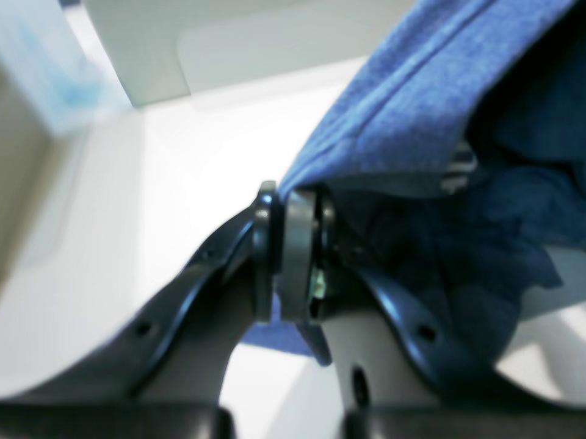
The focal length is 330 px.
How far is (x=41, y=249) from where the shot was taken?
37.7 centimetres

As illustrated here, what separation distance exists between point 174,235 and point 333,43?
1.289 ft

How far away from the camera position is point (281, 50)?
0.530 metres

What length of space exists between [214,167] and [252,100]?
0.584 feet

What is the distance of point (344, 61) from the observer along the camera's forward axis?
21.83 inches

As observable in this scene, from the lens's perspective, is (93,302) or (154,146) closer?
(93,302)

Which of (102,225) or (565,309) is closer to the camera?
(565,309)

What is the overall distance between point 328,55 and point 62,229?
0.461 metres

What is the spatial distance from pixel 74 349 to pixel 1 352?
7.2 cm

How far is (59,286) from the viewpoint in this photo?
342 mm

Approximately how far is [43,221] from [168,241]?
0.576 feet

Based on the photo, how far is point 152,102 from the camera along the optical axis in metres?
0.560

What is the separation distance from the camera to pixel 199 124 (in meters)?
0.533

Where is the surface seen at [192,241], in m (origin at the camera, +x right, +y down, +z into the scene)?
(-0.111, 0.024, 0.366)

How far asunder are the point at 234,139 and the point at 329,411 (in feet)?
1.250

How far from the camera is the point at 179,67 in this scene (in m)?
0.524

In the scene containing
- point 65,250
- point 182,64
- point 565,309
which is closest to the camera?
point 565,309

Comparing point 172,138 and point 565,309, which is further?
point 172,138

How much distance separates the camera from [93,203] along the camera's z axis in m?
0.424

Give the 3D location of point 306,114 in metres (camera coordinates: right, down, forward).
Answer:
(0.020, -0.161, 0.514)

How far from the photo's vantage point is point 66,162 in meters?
0.491

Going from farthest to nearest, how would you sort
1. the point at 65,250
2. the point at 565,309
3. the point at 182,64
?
the point at 182,64, the point at 65,250, the point at 565,309

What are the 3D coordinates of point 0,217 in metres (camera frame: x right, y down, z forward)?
(-0.334, -0.002, 0.376)
